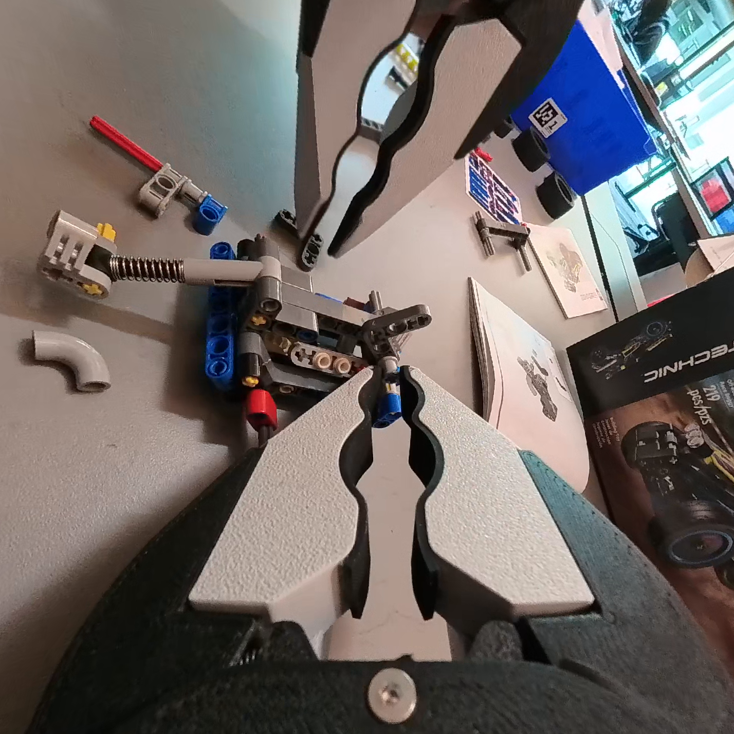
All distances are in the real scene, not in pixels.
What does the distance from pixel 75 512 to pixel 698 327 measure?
13.85 inches

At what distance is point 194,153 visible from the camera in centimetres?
18.6

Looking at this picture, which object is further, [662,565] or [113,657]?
[662,565]

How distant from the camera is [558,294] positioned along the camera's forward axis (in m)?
0.40

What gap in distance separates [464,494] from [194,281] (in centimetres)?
9.9

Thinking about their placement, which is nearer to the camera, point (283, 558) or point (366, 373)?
point (283, 558)

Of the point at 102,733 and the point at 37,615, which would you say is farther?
the point at 37,615

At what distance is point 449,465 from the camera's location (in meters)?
0.09

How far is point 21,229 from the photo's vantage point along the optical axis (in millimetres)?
132

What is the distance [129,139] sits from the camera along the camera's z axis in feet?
0.56

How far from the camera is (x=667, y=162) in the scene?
432.9 centimetres

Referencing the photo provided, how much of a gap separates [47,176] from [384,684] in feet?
0.56

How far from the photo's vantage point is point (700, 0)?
404.9cm

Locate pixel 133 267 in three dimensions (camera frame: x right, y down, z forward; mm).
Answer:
(-63, -26, 122)

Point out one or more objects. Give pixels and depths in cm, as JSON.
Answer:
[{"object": "dark toy box", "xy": [731, 475], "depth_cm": 23.7}, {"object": "blue wheeled bin", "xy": [592, 128], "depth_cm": 53.3}]

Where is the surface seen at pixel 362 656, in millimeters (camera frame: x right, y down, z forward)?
(-1, 101, 134)

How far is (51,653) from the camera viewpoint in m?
0.09

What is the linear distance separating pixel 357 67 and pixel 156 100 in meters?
0.09
